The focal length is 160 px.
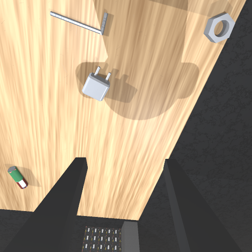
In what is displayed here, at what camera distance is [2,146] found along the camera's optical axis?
0.361 meters

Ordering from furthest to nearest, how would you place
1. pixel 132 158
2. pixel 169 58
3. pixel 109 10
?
pixel 132 158 → pixel 169 58 → pixel 109 10

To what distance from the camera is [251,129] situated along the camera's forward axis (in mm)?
1297

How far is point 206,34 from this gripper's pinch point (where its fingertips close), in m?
0.237

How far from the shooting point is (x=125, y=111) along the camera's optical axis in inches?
12.66

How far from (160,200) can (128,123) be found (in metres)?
1.721

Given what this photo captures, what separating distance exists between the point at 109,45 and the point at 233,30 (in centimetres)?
99.0

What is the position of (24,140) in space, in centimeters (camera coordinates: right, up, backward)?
(-21.9, -3.2, -35.4)

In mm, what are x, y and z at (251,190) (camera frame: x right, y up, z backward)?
(1341, -693, -1750)

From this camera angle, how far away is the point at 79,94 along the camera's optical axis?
29.9cm

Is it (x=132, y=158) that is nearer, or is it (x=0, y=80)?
(x=0, y=80)

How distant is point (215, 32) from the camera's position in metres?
0.250

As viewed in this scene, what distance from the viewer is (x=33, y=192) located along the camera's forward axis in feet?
1.493

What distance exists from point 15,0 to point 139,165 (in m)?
0.372

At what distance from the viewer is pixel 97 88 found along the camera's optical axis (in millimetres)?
268

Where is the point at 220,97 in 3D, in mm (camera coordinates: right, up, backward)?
(650, 200, -1132)

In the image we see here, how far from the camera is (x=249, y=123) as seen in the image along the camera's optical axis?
1265mm

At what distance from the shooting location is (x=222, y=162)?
4.895ft

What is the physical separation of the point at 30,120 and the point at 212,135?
4.374ft

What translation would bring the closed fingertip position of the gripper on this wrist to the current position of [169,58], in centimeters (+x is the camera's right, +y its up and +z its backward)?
(7.2, 13.7, -14.8)

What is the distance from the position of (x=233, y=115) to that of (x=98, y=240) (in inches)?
77.77

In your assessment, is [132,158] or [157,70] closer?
[157,70]

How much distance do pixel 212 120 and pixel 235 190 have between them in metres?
1.008

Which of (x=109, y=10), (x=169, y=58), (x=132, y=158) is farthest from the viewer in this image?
(x=132, y=158)

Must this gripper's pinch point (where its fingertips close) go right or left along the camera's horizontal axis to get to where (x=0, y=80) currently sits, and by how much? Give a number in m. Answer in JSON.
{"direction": "left", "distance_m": 0.215}

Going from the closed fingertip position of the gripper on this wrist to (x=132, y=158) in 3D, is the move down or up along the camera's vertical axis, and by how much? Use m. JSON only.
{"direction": "down", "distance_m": 0.051}

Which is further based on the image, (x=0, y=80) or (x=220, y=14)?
(x=0, y=80)
